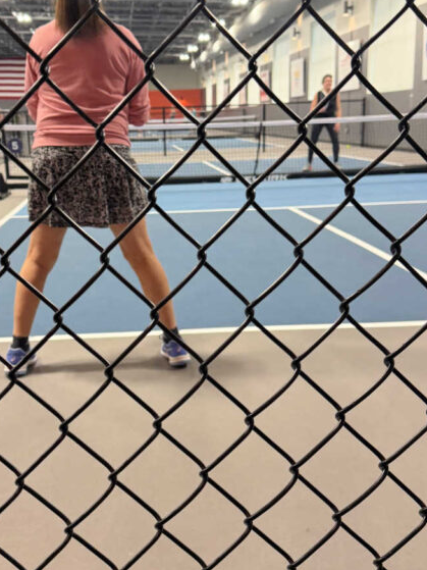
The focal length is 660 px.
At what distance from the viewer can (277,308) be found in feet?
12.0

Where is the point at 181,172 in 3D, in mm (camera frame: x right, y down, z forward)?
(-561, -1939, 11448)

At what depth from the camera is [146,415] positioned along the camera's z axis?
7.99 ft

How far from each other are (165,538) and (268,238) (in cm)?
411

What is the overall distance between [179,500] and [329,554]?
17.7 inches

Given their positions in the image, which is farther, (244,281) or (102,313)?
(244,281)

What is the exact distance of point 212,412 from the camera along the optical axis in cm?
248

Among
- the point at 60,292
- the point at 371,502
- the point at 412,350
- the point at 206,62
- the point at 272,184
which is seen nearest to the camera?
the point at 371,502

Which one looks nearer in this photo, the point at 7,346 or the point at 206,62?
the point at 7,346

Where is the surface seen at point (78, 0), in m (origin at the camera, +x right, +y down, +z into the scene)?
(-0.46, -0.97, 2.25)

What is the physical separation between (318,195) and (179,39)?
27.1 m

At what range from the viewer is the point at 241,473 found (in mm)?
2071

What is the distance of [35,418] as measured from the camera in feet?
7.89

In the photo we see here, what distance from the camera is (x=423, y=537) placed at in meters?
1.83

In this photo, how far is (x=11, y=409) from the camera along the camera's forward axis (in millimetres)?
2481

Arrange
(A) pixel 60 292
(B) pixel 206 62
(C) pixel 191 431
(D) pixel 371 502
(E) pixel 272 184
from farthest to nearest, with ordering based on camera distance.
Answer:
(B) pixel 206 62
(E) pixel 272 184
(A) pixel 60 292
(C) pixel 191 431
(D) pixel 371 502

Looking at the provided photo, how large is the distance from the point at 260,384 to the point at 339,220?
370cm

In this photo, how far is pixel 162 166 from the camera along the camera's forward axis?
12047 mm

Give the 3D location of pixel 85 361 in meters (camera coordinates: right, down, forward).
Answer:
(-0.59, 0.35, 2.97)

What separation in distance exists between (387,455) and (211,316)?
59.9 inches

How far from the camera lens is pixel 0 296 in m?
3.94

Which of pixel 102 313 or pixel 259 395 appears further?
pixel 102 313

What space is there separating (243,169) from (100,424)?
975 cm
